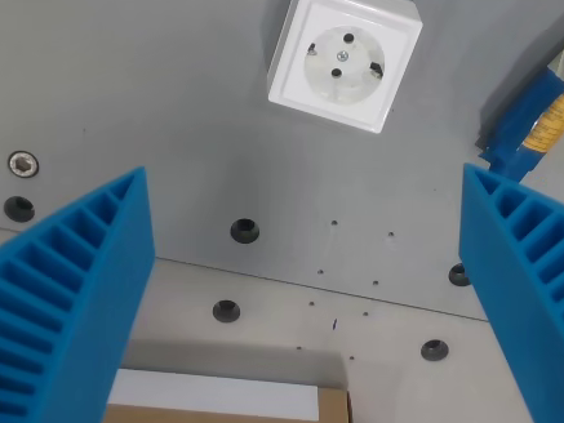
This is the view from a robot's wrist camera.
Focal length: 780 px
Question: What's the range from the camera to the white socket @ [343, 49]? Measure in centimeters. A rough figure will do.
Answer: 39 cm

Question: How far from the camera would you say the surface at [480, 325] is? Measure in centimeters. A rough figure will do.
Answer: 51 cm

Question: which is nearer, the surface at [426, 92] or the surface at [413, 330]
Answer: The surface at [426, 92]

Question: Please tell me the depth of the tabletop @ [119, 32] as seen from the camera. Measure in centimeters. A rough figure will do.
Answer: 43 cm

Question: Would the surface at [283, 35] be farther from the viewpoint than the surface at [425, 413]?
Answer: Nope

